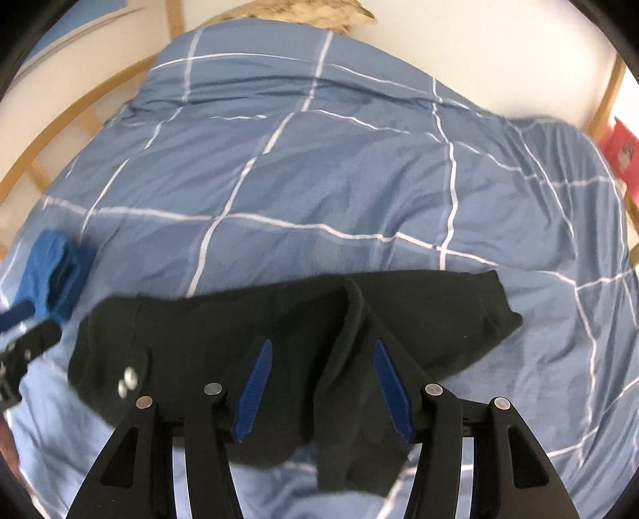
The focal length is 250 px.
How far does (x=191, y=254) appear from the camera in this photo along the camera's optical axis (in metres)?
0.284

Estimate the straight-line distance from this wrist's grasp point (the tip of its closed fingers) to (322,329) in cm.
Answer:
7.9

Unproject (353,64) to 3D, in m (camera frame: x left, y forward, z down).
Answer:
(-0.076, 0.446, -0.525)

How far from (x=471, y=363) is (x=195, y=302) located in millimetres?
310

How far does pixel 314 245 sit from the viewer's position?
29.7cm

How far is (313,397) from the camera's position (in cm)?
17.9

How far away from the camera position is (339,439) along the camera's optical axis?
0.533ft

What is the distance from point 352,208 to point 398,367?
26.0 centimetres

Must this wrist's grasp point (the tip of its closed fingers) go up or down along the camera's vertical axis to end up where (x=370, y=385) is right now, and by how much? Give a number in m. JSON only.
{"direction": "down", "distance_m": 0.053}

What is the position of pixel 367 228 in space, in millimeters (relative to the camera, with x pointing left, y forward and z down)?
(-56, 305, -58)

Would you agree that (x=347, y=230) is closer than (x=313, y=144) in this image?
Yes

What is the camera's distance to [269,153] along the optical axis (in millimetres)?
351

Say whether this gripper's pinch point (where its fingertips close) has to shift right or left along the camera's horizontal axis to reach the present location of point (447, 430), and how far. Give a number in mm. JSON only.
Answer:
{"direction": "right", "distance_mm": 35}

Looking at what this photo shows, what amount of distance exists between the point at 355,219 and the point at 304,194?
7.5 centimetres

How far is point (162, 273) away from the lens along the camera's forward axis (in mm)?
274

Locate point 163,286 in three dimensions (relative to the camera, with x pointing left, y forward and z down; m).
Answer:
(0.205, 0.269, 0.015)

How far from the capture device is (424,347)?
23.5cm

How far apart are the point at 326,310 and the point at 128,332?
0.210 m

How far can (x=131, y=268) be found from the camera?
0.273 m

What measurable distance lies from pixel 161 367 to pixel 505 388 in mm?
380

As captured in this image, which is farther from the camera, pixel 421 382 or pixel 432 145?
pixel 432 145

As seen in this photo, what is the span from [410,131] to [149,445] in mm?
562

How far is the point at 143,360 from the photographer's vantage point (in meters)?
0.185

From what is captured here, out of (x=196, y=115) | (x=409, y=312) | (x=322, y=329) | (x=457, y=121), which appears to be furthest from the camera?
(x=457, y=121)

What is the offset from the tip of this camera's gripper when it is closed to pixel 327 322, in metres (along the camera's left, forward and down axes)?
(-0.003, 0.080, 0.004)

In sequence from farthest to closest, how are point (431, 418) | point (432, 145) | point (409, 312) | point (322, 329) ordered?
1. point (432, 145)
2. point (409, 312)
3. point (322, 329)
4. point (431, 418)
